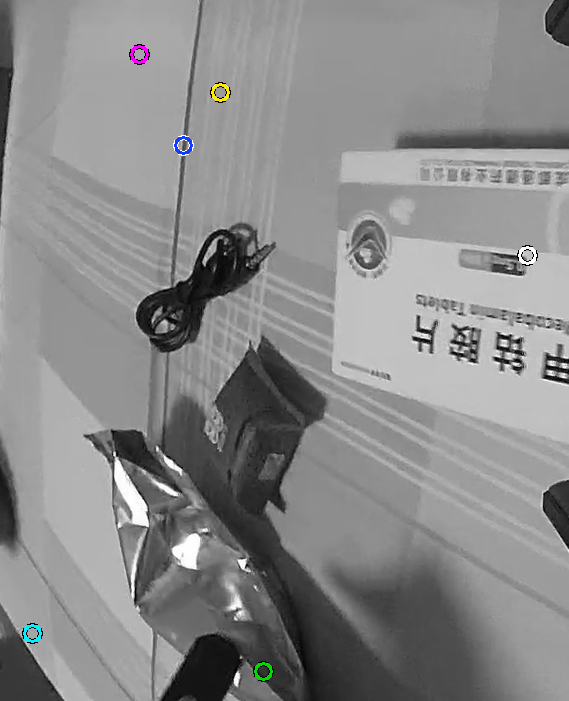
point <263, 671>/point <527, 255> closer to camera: point <527, 255>
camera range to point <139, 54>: 35.8 cm
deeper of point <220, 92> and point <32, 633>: point <32, 633>
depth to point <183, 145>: 33.1 cm
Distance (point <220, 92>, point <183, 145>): 3.8 cm
